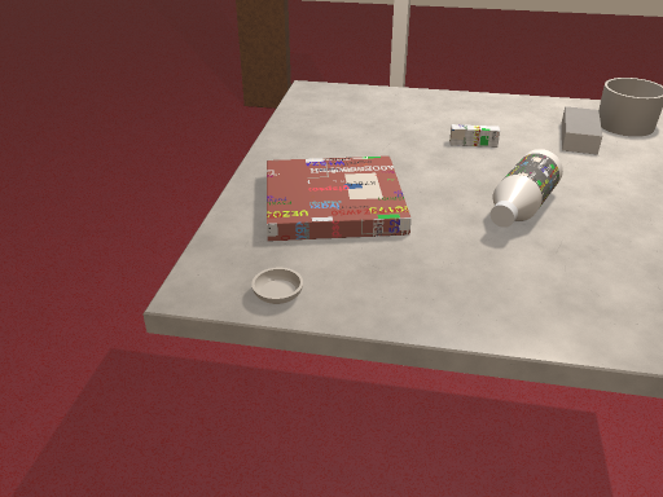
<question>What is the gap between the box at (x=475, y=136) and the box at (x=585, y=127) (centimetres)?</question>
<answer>10</answer>
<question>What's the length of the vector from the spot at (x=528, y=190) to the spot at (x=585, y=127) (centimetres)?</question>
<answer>28</answer>
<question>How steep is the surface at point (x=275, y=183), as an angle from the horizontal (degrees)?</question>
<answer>0</answer>
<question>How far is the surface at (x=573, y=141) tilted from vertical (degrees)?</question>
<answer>0</answer>
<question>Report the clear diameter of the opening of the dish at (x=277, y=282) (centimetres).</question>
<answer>5</answer>
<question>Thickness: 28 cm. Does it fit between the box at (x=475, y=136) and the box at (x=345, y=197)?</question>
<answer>No.</answer>
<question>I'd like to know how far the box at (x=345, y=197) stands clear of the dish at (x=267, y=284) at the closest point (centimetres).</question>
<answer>7</answer>
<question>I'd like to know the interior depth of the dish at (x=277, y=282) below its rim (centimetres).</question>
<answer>1</answer>
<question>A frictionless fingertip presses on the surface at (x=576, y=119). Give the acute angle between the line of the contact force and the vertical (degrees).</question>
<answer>0</answer>
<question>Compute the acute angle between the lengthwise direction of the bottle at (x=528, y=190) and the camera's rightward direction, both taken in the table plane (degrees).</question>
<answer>57</answer>
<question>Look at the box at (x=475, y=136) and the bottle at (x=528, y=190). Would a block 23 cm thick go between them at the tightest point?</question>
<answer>No.</answer>
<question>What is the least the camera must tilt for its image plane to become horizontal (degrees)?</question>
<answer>55</answer>
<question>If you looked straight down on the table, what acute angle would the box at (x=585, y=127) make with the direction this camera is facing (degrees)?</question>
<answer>16</answer>
